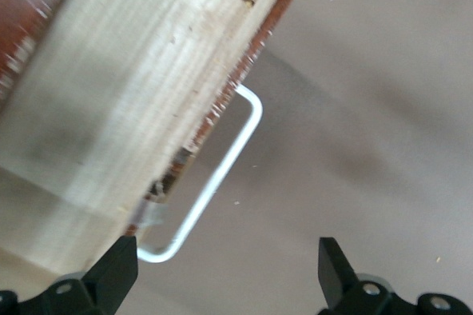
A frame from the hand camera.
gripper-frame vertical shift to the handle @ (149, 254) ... down 4.7 centimeters
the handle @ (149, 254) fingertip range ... 12.8 centimeters
